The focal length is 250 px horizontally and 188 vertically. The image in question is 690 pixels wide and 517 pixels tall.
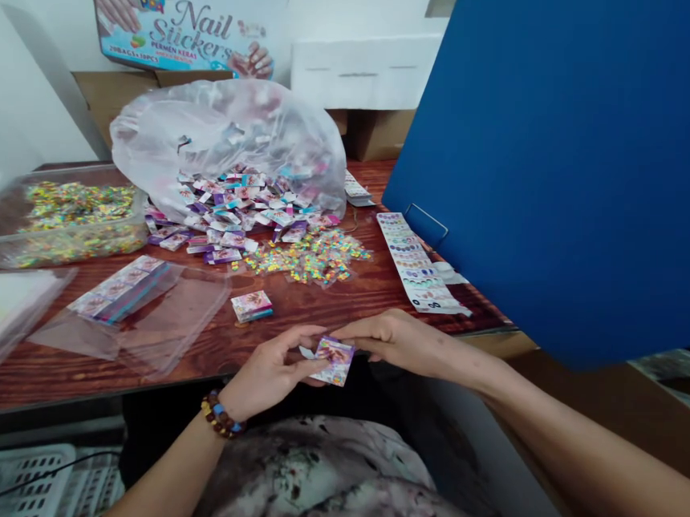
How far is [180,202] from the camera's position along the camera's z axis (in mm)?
506

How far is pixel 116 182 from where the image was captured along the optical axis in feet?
2.000

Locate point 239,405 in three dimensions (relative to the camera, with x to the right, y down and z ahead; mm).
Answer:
(-101, 189, 236)

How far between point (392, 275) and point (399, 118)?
2.799ft

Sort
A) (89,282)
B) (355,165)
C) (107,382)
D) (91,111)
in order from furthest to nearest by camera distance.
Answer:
(355,165), (91,111), (89,282), (107,382)

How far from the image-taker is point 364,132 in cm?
102.5

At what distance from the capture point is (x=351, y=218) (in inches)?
28.51

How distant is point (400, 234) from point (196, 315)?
1.612 feet

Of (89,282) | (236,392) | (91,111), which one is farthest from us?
(91,111)

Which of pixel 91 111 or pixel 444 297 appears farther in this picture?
pixel 91 111

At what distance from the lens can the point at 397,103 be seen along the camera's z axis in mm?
830

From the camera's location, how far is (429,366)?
264 millimetres

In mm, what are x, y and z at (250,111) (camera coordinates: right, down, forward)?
(-253, -544, 631)

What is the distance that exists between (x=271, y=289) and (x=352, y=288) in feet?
0.511

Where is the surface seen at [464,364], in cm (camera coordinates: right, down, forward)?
(9.5, 11.9, 25.9)

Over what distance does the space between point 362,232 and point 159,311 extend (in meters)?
0.515

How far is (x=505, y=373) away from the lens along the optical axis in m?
0.265

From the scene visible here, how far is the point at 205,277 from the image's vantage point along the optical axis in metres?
0.454

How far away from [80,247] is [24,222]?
201mm

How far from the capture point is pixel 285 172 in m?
0.619

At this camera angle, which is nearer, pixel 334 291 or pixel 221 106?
pixel 334 291

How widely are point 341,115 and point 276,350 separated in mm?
1081

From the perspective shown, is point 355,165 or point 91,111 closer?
point 91,111
